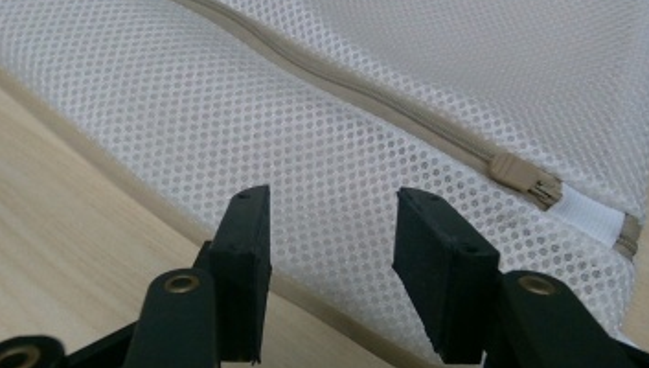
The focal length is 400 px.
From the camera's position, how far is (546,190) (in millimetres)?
155

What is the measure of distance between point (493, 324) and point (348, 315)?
69mm

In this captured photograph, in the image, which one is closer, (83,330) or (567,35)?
(83,330)

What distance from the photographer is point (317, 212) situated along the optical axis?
0.15 meters

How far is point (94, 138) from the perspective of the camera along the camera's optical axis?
0.15 meters

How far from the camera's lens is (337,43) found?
188mm

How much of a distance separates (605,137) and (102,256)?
0.688 ft

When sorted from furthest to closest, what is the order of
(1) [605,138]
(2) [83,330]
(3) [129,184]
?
(1) [605,138] > (3) [129,184] > (2) [83,330]

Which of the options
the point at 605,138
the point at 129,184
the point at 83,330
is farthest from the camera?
the point at 605,138

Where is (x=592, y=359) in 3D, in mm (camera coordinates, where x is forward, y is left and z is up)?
(56, -36, -24)

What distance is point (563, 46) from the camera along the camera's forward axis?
204 millimetres

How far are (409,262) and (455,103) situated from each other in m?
0.10

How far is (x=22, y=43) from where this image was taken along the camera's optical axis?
0.16 m

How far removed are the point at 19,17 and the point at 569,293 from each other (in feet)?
0.72

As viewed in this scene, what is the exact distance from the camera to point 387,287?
0.14 m

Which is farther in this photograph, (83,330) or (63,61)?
(63,61)

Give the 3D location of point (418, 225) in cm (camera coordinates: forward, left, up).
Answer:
(8.9, -2.0, -0.9)

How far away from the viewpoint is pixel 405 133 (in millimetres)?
161

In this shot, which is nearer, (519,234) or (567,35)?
(519,234)

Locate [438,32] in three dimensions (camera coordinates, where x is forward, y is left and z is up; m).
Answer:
(0.200, -0.055, 0.074)

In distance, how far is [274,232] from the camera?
0.470ft

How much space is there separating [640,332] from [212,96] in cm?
18.4

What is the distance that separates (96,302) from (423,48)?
0.570ft
